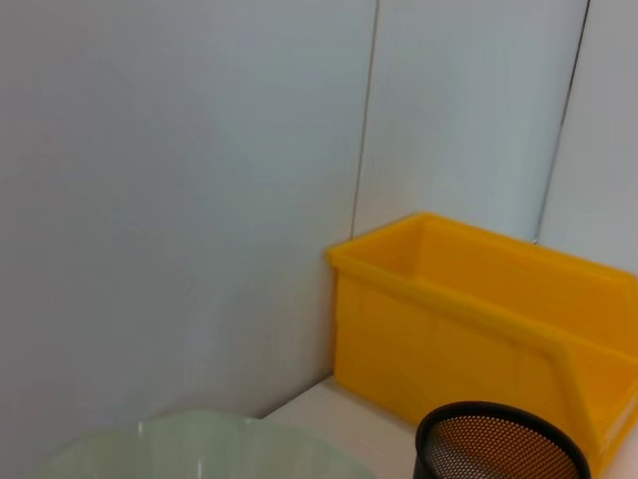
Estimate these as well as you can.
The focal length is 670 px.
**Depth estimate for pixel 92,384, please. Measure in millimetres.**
approx. 378 mm

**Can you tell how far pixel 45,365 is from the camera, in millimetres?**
approx. 351 mm

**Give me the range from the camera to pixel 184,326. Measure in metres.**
approx. 0.420 m

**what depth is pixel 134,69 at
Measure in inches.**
approx. 13.3 in

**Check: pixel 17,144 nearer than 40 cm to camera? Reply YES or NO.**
YES

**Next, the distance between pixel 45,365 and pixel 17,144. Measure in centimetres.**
approx. 11.8 cm

